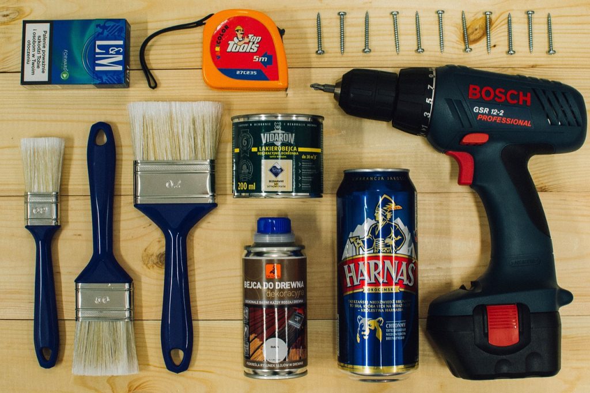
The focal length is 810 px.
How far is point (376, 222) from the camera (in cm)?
62.4
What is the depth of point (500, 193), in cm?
64.6
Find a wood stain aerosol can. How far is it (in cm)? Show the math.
Position in the image: (275, 303)
Edges: (273, 217), (276, 378)
Apparent size = √((276 - 273)² + (378 - 217)²) = 161 px
True size ≈ 12.5 cm
Depth = focal length · true size / apparent size = 810 · 12.5 / 161 = 62.9 cm
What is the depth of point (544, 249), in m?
0.639
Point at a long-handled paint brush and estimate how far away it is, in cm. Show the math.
Position in the image: (174, 198)
Edges: (174, 104), (177, 370)
Apparent size = √((177 - 174)² + (370 - 104)²) = 266 px
True size ≈ 21.7 cm
Depth = focal length · true size / apparent size = 810 · 21.7 / 266 = 66.1 cm
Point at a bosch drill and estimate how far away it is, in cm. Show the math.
Position in the image: (505, 193)
Edges: (456, 65), (529, 374)
Apparent size = √((529 - 456)² + (374 - 65)²) = 318 px
True size ≈ 25.2 cm
Depth = focal length · true size / apparent size = 810 · 25.2 / 318 = 64.2 cm
